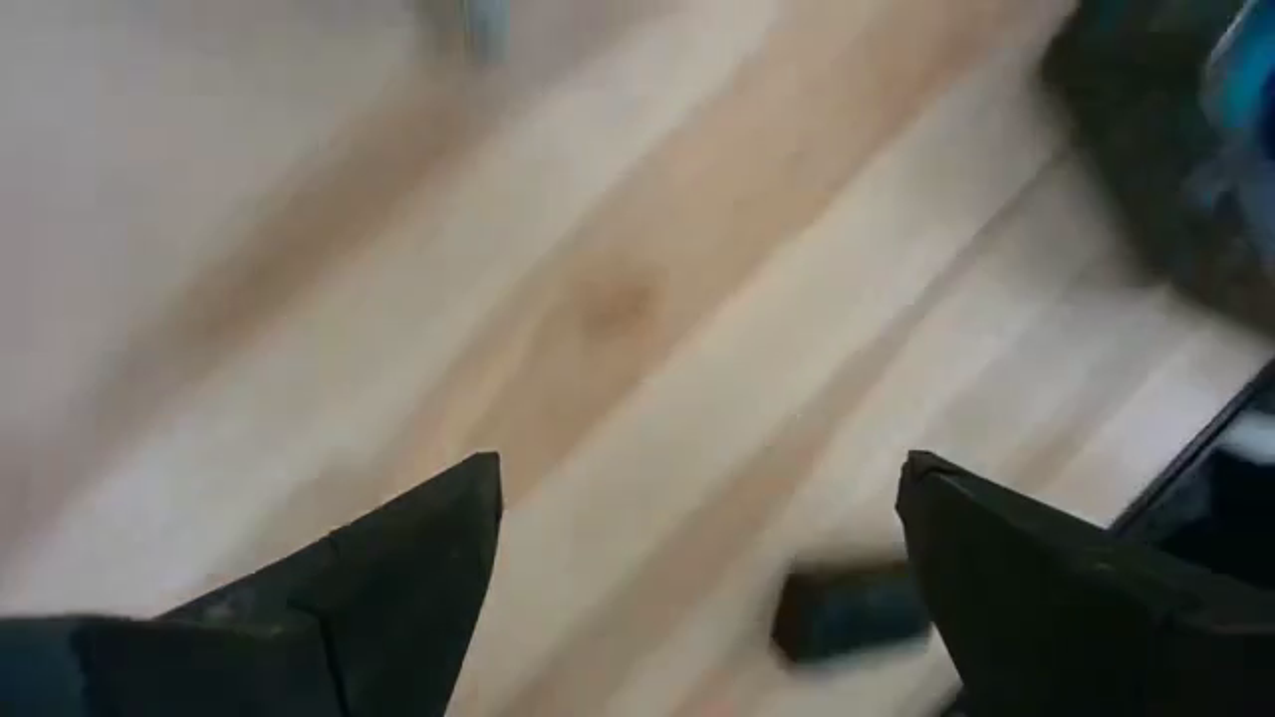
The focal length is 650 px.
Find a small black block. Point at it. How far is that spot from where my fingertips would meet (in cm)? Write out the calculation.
Where the fingertips would meet: pixel (703, 477), depth ≈ 11.0 cm
Small black block: pixel (855, 612), depth ≈ 20.8 cm
Forward = object depth - fingertip depth = 20.8 - 11.0 = 9.8 cm
Right of the fingertips ≈ 5.9 cm
Down from the fingertips ≈ 6.1 cm
Straight-line distance = sqrt(forward^2 + right^2 + down^2) = sqrt(9.8^2 + 5.9^2 + 6.1^2) = 13.0 cm
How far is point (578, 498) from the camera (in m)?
0.167
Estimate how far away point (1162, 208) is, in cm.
20.5
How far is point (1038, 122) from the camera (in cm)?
18.3
